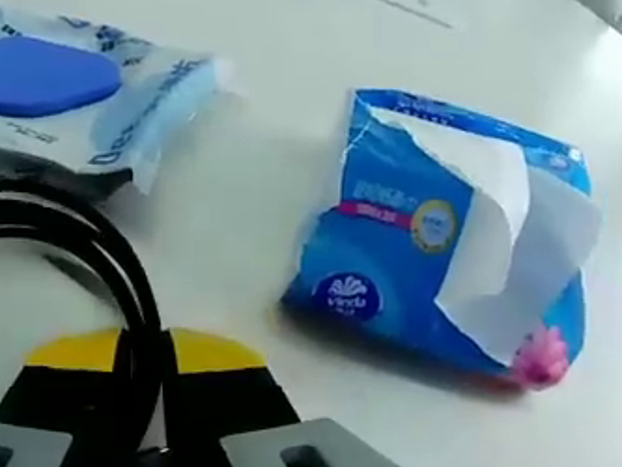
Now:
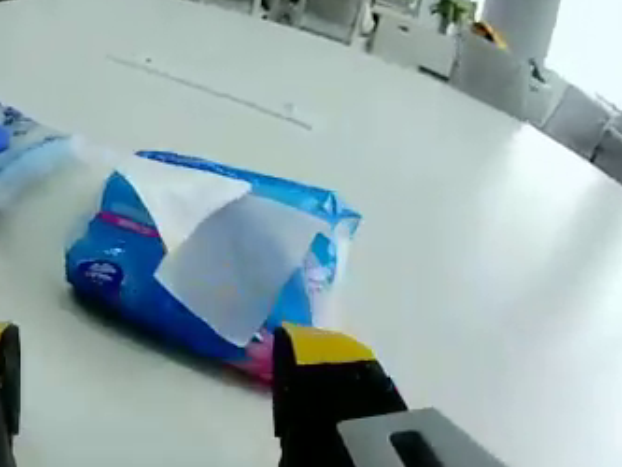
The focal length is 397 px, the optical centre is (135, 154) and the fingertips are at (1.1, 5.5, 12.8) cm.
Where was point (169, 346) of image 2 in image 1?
[409, 361]
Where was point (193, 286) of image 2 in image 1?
[472, 301]
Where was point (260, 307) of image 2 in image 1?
[530, 314]
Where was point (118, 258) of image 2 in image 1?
[366, 268]
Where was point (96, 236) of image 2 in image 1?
[336, 240]
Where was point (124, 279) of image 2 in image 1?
[380, 301]
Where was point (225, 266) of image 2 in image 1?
[505, 270]
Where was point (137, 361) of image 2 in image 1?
[372, 388]
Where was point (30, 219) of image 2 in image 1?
[188, 195]
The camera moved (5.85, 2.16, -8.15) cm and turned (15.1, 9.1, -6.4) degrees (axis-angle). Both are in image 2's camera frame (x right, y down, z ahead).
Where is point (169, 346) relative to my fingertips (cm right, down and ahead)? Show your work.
Same point in image 1: (409, 361)
Lens distortion: too large to triangulate
Depth ≈ 17.7 cm
Right of the camera ≈ 1.6 cm
Down from the camera ≈ 9.4 cm
Offset = (right, down, depth) - fingertips = (1.6, 9.4, 17.7) - (1.1, 5.5, 12.8) = (0.5, 3.9, 4.9) cm
If I closed now, would that point be between the fingertips? no
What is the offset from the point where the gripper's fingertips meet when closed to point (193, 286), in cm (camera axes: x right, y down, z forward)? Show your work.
Same point in image 1: (472, 301)
Lens distortion: too large to triangulate
Depth ≈ 16.3 cm
Right of the camera ≈ 2.5 cm
Down from the camera ≈ 5.7 cm
Offset = (right, down, depth) - fingertips = (2.5, 5.7, 16.3) - (1.1, 5.5, 12.8) = (1.4, 0.2, 3.5) cm
If I closed now, would that point be between the fingertips? no
